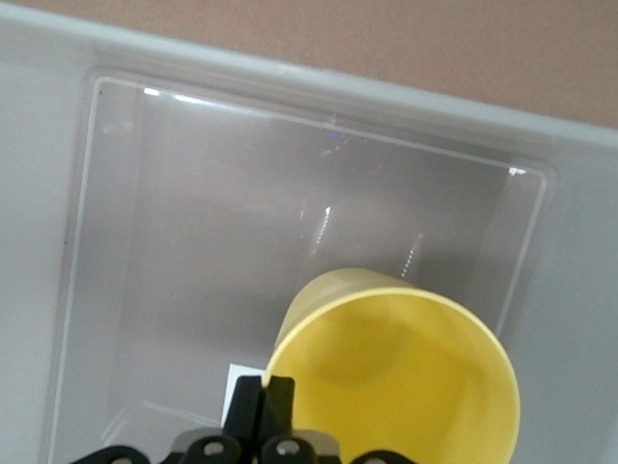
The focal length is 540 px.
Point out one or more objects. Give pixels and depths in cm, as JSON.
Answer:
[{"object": "yellow cup", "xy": [401, 376], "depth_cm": 22.7}]

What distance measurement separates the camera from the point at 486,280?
249mm

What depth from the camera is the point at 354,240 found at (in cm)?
24.9

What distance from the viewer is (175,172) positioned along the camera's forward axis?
24.9 cm

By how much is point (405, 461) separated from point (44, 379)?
0.227 metres

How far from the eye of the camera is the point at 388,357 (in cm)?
23.7

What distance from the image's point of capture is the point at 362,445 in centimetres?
20.4

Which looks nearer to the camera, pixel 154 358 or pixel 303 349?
pixel 303 349

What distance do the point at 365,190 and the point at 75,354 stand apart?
0.558 feet

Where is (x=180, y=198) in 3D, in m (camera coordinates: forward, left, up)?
(0.251, 0.061, 0.016)

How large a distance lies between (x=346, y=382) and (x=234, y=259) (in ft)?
0.252

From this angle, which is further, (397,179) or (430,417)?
(397,179)

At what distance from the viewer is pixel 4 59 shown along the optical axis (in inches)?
7.19

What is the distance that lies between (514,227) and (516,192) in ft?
0.054

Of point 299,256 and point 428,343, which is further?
point 299,256

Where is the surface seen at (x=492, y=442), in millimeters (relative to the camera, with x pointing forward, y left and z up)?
(163, -56, -64)

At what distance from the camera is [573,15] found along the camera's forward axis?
0.225 m

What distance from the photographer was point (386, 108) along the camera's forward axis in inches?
9.03
